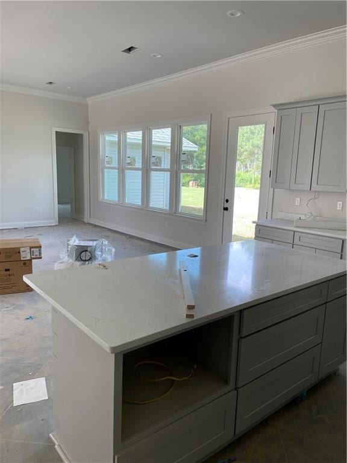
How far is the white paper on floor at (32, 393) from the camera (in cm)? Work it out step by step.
Endpoints: (12, 395), (47, 388)
Actual span ≈ 24.0 cm
Apparent span = √((47 − 12)² + (395 − 388)²) = 36 px
Focal length ≈ 330 px
Distance from the camera = focal length × actual span ÷ apparent span = 330 × 24.0 ÷ 36 = 220.0 cm
